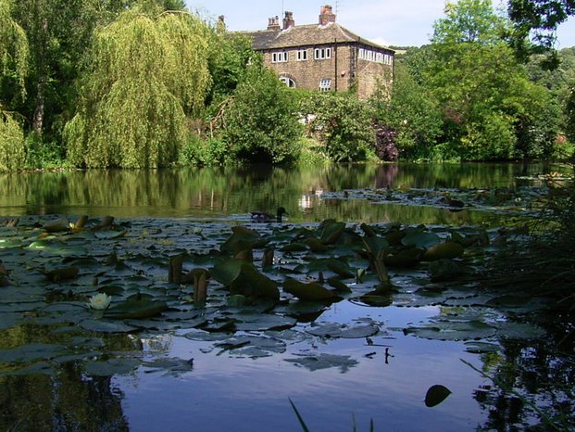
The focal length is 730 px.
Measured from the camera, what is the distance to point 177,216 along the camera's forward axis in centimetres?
1084

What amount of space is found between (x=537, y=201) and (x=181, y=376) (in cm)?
355

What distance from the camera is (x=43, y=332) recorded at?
13.3ft

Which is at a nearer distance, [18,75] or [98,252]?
[98,252]

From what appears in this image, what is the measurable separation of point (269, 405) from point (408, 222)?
7.41m

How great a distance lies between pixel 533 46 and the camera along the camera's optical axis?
14.7 meters

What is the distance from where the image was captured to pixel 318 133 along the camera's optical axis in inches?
1681

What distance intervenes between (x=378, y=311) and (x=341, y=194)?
11.7 m

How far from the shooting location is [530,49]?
1491cm

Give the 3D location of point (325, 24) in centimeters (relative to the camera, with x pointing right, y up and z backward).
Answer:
(301, 1528, -5934)

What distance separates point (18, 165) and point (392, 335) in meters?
20.9

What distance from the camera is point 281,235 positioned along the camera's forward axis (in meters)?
7.42

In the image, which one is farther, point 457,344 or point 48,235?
point 48,235

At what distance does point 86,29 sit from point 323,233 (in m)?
24.2

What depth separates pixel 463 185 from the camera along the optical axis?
19540mm

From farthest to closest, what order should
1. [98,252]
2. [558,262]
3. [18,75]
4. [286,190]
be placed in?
[18,75] > [286,190] > [98,252] > [558,262]

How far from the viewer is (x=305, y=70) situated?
58865mm

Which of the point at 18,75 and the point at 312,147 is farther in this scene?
the point at 312,147

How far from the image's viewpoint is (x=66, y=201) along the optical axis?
13.5 metres

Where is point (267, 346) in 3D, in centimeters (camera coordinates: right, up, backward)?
(-11, -69, -388)

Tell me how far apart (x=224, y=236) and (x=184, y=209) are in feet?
14.0

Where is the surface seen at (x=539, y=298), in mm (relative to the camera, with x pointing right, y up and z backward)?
(1683, -556, -4976)

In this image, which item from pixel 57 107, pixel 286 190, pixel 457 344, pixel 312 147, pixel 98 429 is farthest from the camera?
pixel 312 147
